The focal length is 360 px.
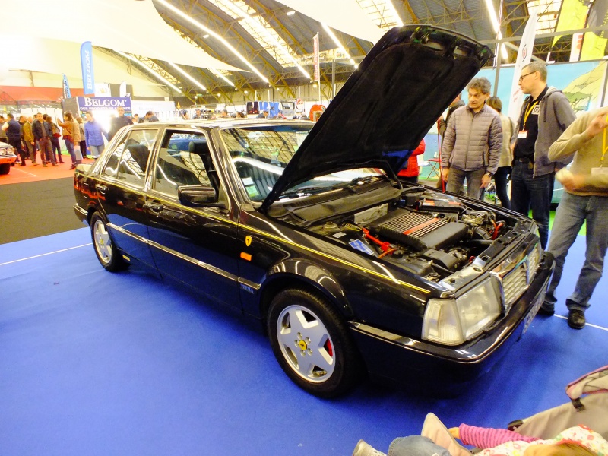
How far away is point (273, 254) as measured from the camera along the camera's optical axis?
1992 millimetres

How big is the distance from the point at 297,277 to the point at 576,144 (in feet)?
6.37

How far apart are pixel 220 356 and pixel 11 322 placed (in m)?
1.88

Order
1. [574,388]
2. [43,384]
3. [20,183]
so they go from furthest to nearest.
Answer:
[20,183], [43,384], [574,388]

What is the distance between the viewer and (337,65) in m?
26.0

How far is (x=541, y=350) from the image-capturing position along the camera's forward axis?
7.88ft

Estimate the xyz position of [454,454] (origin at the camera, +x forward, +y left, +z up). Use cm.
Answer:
(135, -56, -85)

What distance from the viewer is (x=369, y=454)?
1353 mm

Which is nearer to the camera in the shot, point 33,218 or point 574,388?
point 574,388

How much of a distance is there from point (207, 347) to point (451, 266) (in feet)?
5.63

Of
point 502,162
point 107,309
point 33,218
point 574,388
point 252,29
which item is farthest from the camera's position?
point 252,29

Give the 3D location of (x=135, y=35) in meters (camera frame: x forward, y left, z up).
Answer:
(12.09, 5.67, 6.49)

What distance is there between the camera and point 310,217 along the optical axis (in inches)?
84.7

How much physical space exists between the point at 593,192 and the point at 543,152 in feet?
2.25

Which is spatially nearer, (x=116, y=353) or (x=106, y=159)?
(x=116, y=353)

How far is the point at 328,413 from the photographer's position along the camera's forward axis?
1939 millimetres

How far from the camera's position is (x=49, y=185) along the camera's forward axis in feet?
30.2

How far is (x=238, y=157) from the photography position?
2.34 meters

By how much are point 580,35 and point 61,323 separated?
15.7 m

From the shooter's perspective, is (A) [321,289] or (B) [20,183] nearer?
(A) [321,289]

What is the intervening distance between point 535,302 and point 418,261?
2.40ft

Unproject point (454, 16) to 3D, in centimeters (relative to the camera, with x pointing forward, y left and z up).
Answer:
(1761, -737, 1039)

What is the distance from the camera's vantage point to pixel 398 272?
1.64m
